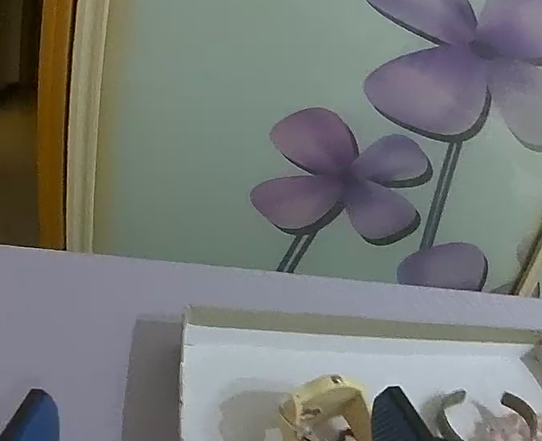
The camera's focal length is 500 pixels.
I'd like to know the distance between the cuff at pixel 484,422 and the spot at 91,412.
Approximately 9.6 in.
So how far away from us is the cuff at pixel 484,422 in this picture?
Approximately 11.1 in.
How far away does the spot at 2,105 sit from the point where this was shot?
Approximately 119.6 in.
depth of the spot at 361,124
Approximately 27.4 in.
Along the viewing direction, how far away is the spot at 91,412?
Approximately 9.1 in.
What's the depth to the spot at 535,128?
Approximately 29.0 in.
